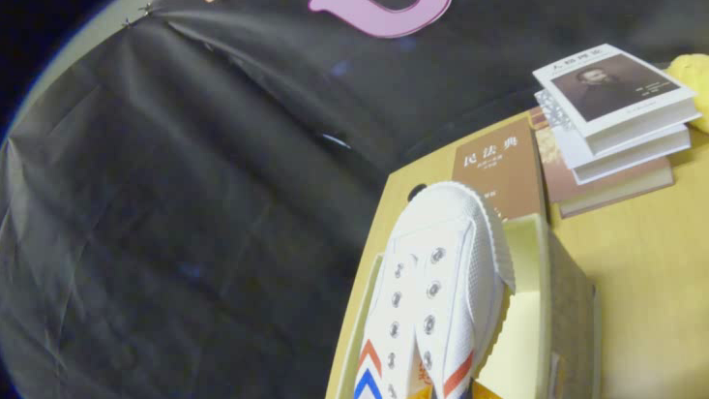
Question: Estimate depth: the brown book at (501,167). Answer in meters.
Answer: 0.482 meters

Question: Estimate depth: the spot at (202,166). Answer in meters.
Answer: 0.795 meters

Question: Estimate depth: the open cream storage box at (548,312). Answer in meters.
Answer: 0.149 meters

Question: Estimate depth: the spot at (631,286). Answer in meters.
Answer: 0.233 meters

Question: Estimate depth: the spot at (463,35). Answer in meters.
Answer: 0.661 meters

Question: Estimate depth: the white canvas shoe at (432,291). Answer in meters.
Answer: 0.131 meters

